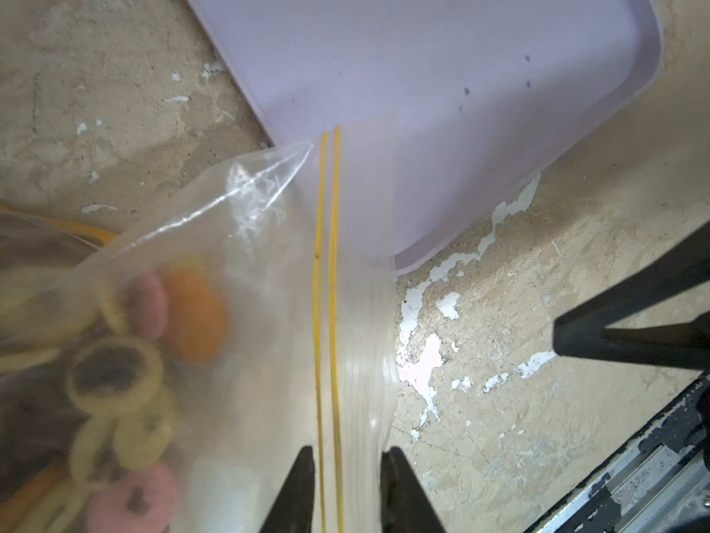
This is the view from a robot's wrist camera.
How far to go forward till I'm level with the ziploc bag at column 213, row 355? (Unit: centimetres) No need to be exact. Answer: Estimated 6 cm.
Where is the lilac tray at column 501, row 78 relative to my fingertips, in my own frame? (Unit: centimetres) No need to be exact. Answer: Move the gripper 9 cm right, 10 cm up and 17 cm forward.
Measure the sideways offset of the ziploc bag from the jaws. (Unit: centimetres) No need to be exact. Answer: 7 cm left or so.
